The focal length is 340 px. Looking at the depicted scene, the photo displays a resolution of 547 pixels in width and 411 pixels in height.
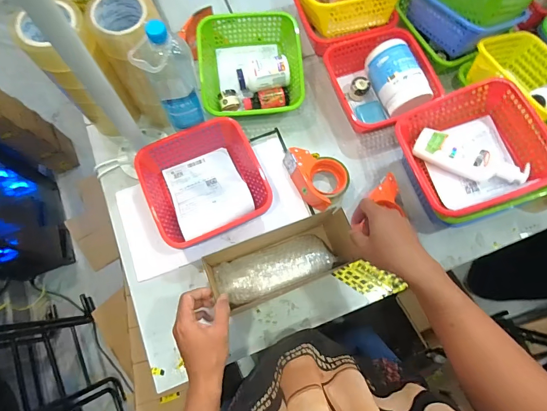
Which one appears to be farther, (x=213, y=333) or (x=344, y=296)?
(x=344, y=296)

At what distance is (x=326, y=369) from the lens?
0.468m

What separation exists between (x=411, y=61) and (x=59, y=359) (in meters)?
1.601

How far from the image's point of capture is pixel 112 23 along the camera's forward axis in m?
0.589

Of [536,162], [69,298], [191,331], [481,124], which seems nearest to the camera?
[191,331]

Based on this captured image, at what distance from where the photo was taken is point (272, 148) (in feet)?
2.595

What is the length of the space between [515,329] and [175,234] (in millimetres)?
1333

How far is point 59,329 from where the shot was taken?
135.1 cm

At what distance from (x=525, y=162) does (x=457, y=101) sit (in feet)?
0.572

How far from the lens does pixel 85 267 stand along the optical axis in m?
1.514

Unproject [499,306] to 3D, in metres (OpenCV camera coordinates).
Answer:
(1.001, 0.446, 1.510)

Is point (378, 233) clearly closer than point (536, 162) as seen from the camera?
Yes

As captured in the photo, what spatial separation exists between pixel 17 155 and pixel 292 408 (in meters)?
1.531

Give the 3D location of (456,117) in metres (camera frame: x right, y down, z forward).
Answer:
(0.382, -0.183, 0.710)

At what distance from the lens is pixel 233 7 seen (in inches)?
36.17

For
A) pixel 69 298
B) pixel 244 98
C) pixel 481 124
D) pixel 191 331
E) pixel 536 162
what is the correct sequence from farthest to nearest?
pixel 69 298 → pixel 244 98 → pixel 481 124 → pixel 536 162 → pixel 191 331

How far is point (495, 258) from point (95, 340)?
1.723 metres

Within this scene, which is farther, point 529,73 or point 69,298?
point 69,298

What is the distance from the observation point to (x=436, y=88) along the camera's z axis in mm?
770

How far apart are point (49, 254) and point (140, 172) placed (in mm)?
1184

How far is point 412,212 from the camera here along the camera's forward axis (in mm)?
772

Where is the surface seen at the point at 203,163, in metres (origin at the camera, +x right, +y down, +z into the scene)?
(-0.157, -0.095, 0.760)

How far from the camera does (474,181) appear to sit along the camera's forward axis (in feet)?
2.206
